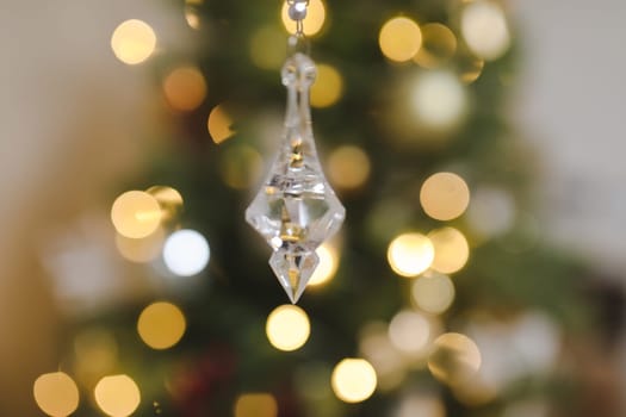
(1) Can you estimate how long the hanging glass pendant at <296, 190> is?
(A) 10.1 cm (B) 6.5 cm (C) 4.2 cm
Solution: B
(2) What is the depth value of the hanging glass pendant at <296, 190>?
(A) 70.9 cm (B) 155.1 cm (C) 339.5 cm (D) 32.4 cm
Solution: D
